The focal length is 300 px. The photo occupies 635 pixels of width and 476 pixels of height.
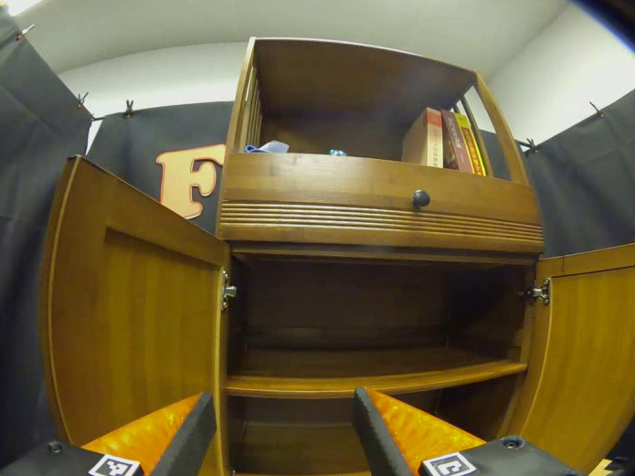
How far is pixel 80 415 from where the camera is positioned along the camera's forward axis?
0.276 ft

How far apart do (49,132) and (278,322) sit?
44.66 inches

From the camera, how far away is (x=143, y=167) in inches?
32.40

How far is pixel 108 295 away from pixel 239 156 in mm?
242

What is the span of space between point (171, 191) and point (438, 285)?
81.0cm

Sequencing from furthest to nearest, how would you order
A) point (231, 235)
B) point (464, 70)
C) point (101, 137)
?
point (101, 137) → point (464, 70) → point (231, 235)

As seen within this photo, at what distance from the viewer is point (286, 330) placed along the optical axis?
591 mm

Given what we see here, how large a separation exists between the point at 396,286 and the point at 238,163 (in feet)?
1.553

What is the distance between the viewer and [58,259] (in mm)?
95

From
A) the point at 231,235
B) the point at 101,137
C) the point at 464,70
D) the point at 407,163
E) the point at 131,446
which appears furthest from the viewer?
the point at 101,137

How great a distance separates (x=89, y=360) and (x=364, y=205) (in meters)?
0.300

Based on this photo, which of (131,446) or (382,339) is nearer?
(131,446)

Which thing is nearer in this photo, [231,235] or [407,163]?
[231,235]

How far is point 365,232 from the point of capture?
0.319 meters

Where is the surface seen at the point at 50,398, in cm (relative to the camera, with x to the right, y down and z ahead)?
(-12.6, 8.5, 7.4)

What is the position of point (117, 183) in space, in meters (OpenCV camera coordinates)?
(-0.115, -0.040, 0.139)

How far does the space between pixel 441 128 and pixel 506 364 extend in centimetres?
51.5

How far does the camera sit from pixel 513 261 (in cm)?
35.5

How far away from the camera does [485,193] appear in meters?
0.347

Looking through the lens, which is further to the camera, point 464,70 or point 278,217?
point 464,70

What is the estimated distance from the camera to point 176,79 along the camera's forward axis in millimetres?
1063

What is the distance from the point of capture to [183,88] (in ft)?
3.399

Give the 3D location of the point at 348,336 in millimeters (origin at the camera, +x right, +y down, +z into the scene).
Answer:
(73, 245, 610)
